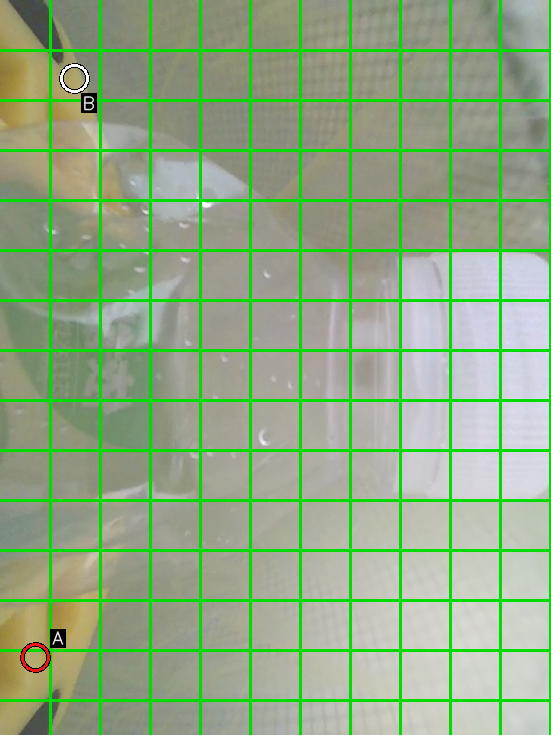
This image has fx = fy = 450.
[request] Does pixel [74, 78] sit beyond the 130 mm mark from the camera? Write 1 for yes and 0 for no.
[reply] 0
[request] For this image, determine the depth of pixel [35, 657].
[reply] 58 mm
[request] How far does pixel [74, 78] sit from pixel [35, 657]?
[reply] 82 mm
